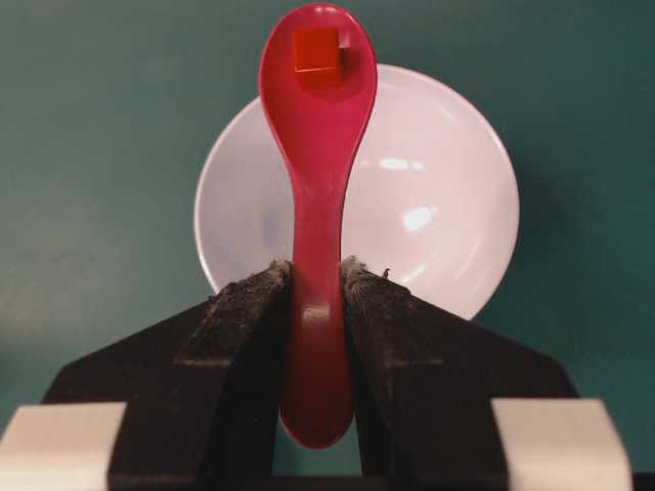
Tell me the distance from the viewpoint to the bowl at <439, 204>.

About 365 mm

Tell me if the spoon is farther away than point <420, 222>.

No

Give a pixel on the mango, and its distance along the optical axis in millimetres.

No mango in view

